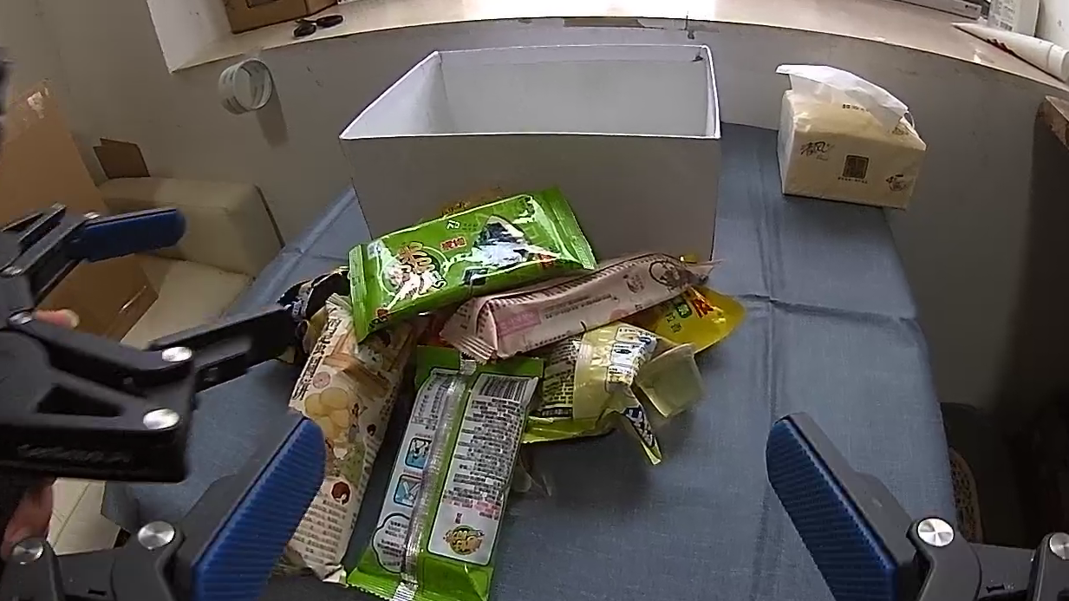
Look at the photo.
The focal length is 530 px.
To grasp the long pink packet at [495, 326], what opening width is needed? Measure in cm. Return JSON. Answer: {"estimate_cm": 3.2}
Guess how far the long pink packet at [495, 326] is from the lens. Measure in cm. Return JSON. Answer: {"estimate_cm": 28.0}
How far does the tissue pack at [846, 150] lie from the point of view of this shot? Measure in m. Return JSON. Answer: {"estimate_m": 0.418}
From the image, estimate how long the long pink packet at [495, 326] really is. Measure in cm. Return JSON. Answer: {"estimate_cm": 17.7}
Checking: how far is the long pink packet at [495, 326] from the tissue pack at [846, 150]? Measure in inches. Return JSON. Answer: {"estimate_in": 14.1}
